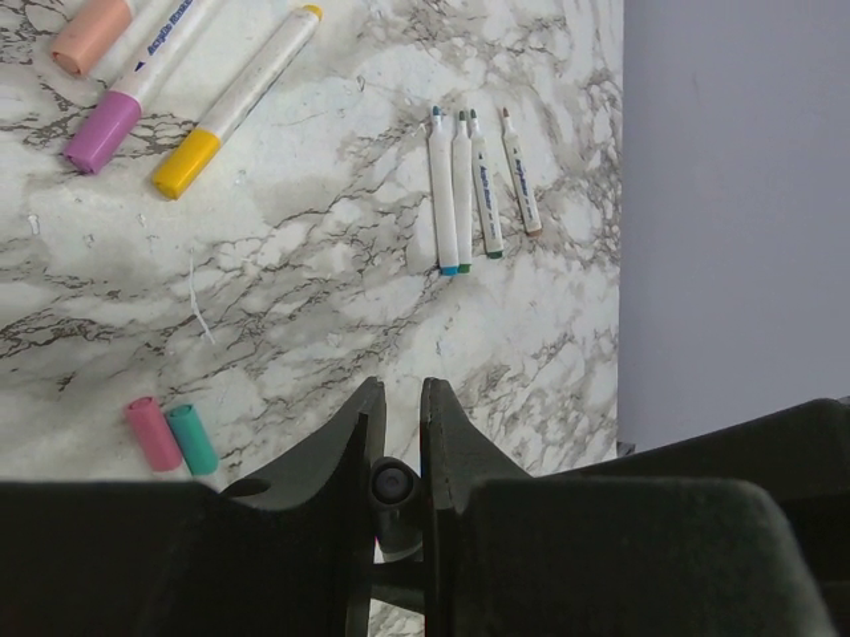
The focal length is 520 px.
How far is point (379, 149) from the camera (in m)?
0.31
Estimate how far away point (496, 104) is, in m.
0.41
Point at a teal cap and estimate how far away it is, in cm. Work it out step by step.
Location: (183, 421)
Edge pixels: (177, 408), (208, 472)
Span in the image = √((208 − 177)² + (472 − 408)²) = 71 px
Physical span ≈ 3.2 cm
Depth = focal length × physical span / span in the image = 520 × 3.2 / 71 = 23.4 cm
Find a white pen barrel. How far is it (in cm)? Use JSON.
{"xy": [279, 52], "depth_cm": 23.6}
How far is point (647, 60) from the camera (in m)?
0.64
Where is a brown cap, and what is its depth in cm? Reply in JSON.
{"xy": [101, 20], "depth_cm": 18.0}
